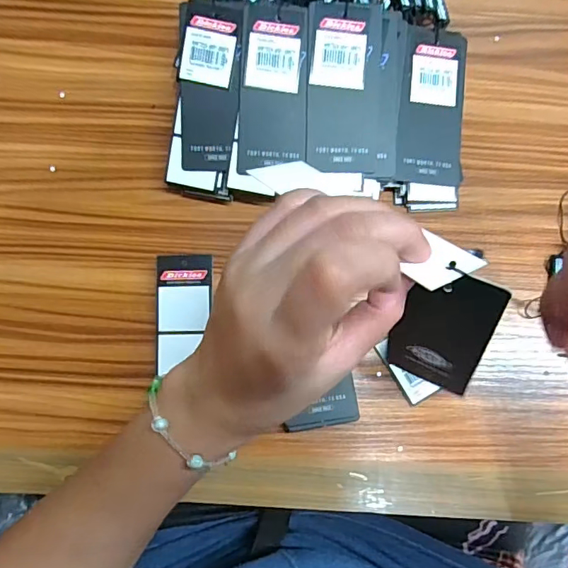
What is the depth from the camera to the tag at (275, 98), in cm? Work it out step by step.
Edges: (276, 4), (270, 165)
Physical size parallel to the image plane ≈ 11.1 cm
Size in pixels = √((276 − 270)² + (165 − 4)²) = 161 px
Focal length ≈ 480 px
Distance = focal length × physical size / size in pixels = 480 × 11.1 / 161 = 33.1 cm
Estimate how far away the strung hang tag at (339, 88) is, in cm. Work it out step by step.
Edges: (346, 3), (339, 173)
Physical size parallel to the image plane ≈ 11.6 cm
Size in pixels = √((346 − 339)² + (173 − 3)²) = 170 px
Distance = focal length × physical size / size in pixels = 480 × 11.6 / 170 = 32.8 cm
